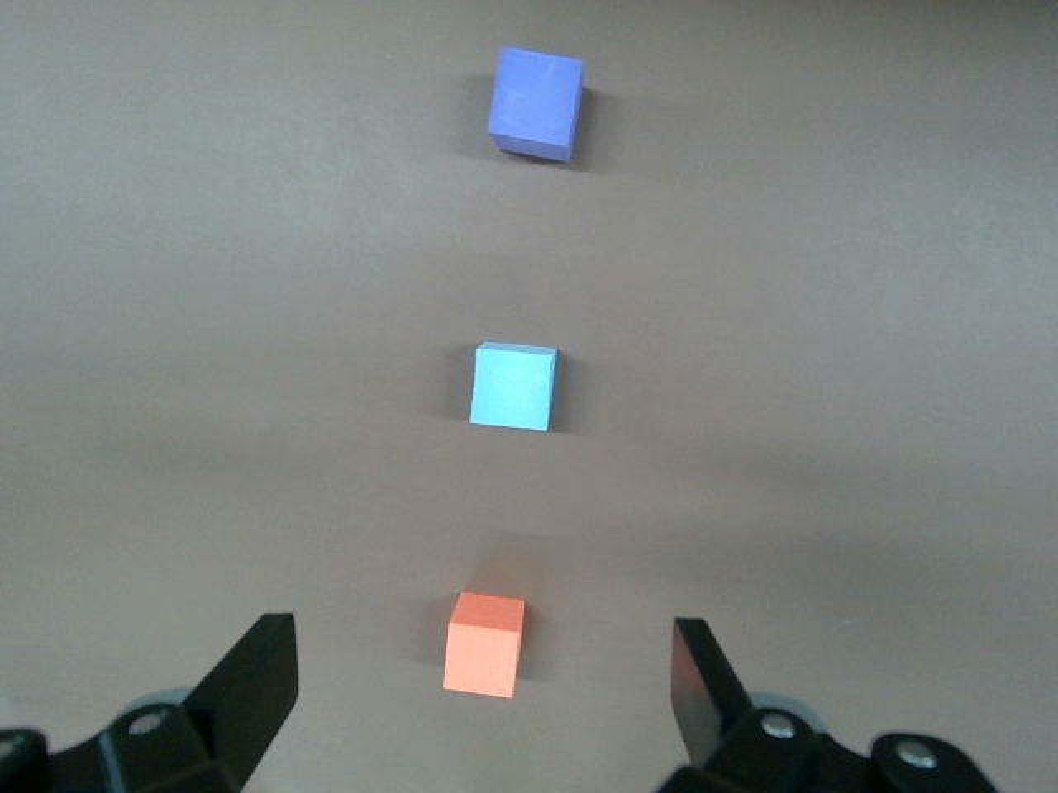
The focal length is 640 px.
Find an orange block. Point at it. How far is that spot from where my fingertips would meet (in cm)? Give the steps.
Where the fingertips would meet: pixel (491, 631), depth ~ 16.4 cm
Orange block: pixel (486, 623), depth ~ 54.8 cm
Forward = object depth - fingertip depth = 54.8 - 16.4 = 38.4 cm
Right of the fingertips ~ -2.9 cm
Down from the fingertips ~ 13.3 cm
Distance = sqrt(forward**2 + right**2 + down**2) = sqrt(38.4**2 + (-2.9)**2 + 13.3**2) = 40.7 cm
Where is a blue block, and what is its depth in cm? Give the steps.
Pixel: (538, 83)
Edge pixels: (527, 154), (543, 53)
Size in pixels = sqrt((543 - 527)**2 + (154 - 53)**2) = 102 px
True size ~ 7.1 cm
Distance = focal length * true size / size in pixels = 640 * 7.1 / 102 = 44.5 cm
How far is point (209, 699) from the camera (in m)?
0.114
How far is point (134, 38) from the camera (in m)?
0.526
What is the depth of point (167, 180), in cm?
54.5
